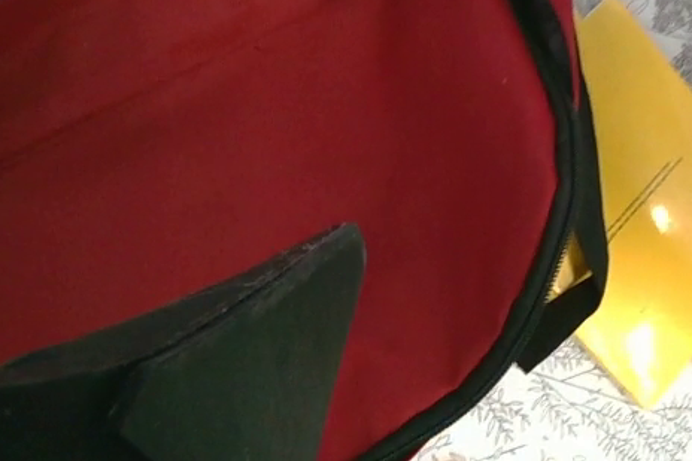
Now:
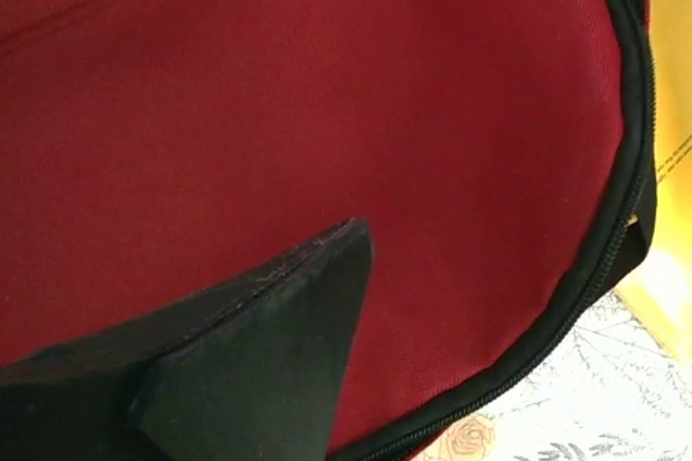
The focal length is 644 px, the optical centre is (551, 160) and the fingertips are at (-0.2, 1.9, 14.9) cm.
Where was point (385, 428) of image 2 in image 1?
[368, 452]
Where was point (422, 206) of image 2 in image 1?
[398, 260]
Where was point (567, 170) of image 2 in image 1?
[514, 220]
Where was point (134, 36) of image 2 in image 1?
[158, 128]
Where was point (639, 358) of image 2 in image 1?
[604, 405]
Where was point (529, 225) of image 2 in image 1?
[486, 267]
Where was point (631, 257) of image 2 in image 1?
[586, 304]
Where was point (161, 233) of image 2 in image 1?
[172, 294]
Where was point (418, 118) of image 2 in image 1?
[392, 187]
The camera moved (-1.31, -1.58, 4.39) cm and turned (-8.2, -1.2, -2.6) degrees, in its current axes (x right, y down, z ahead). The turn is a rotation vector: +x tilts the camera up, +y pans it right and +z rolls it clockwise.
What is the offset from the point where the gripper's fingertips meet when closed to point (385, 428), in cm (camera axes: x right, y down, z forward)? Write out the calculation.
Match in image 1: (368, 452)
Lens distortion: small
With the camera's turn undone = (368, 452) rotated by (8.2, 1.2, 2.6) degrees = (381, 338)
Shift in y = 338 − 428 = -90 px
Pixels from centre = 338 − 160 = 178 px
Depth = (focal length × move down − pixels from centre × move ahead) ÷ shift = (644 × (-1.58) − 178 × 4.39) ÷ (-90) = (-1017.52 − 781.42) ÷ (-90) = -1798.94 ÷ (-90) = 20.0 cm
Right of the camera = (x − centre x) × depth ÷ focal length = (385 − 551) × 20.0 ÷ 644 = -5.2 cm
Down from the camera = (y − centre y) × depth ÷ focal length = (428 − 160) × 20.0 ÷ 644 = 8.3 cm
Offset = (right, down, depth) − fingertips = (-5.2, 8.3, 20.0) − (-0.2, 1.9, 14.9) = (-5.0, 6.4, 5.1) cm
Between the fingers? no
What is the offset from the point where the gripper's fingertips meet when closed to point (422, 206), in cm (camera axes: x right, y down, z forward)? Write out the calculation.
Match in image 1: (398, 260)
Lens distortion: small
With the camera's turn undone = (398, 260) rotated by (8.2, 1.2, 2.6) degrees = (412, 160)
Shift in y = 160 − 206 = -46 px
Pixels from centre = 160 − 160 = 0 px
Depth = (focal length × move down − pixels from centre × move ahead) ÷ shift = (644 × (-1.58) − 0 × 4.39) ÷ (-46) = (-1017.52 − 0) ÷ (-46) = -1017.52 ÷ (-46) = 22.1 cm
Right of the camera = (x − centre x) × depth ÷ focal length = (422 − 551) × 22.1 ÷ 644 = -4.4 cm
Down from the camera = (y − centre y) × depth ÷ focal length = (206 − 160) × 22.1 ÷ 644 = 1.6 cm
Offset = (right, down, depth) − fingertips = (-4.4, 1.6, 22.1) − (-0.2, 1.9, 14.9) = (-4.2, -0.3, 7.2) cm
Between the fingers? no
